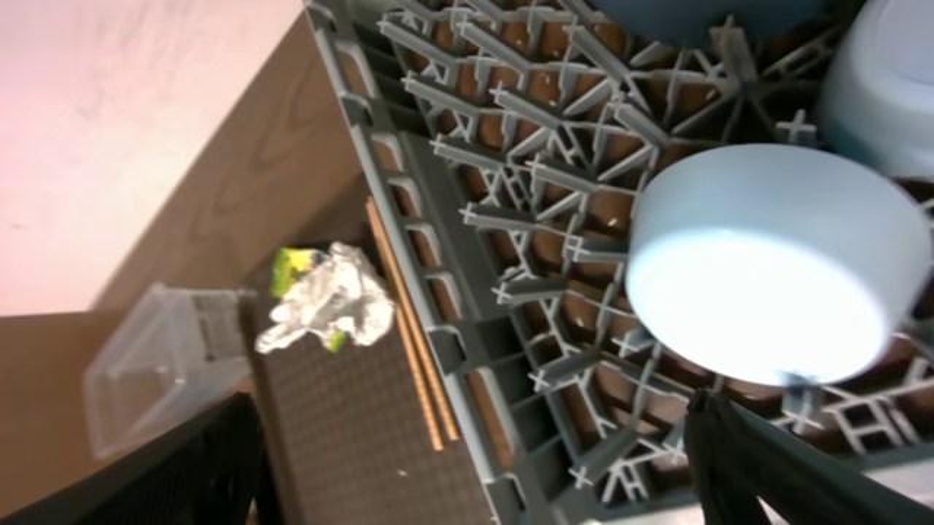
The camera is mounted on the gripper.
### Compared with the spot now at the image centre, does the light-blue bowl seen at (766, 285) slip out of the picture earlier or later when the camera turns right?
later

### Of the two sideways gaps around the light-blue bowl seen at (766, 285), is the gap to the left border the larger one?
yes

